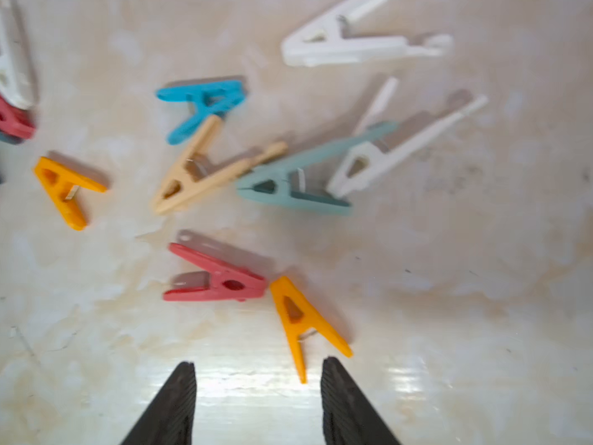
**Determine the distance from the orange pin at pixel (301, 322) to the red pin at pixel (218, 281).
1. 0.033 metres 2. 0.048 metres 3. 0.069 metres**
2. 0.048 metres

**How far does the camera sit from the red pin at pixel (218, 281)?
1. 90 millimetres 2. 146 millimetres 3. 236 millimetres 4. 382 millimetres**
2. 146 millimetres

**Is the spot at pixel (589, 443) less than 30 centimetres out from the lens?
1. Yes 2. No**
1. Yes

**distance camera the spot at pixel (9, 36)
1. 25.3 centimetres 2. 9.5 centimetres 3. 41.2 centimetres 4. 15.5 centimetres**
4. 15.5 centimetres

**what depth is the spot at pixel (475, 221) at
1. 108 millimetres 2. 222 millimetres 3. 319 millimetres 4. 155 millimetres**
4. 155 millimetres

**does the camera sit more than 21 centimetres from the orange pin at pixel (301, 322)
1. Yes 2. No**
2. No

